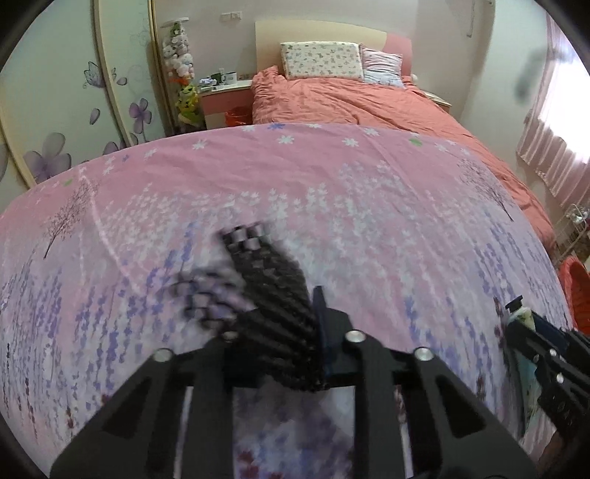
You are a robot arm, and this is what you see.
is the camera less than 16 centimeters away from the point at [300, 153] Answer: No
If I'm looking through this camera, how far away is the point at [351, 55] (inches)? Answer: 53.1
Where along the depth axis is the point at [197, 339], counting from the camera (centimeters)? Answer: 10.6
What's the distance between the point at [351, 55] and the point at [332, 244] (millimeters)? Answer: 1990
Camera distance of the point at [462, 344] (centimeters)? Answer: 10.3
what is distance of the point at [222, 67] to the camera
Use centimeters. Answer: 145.6
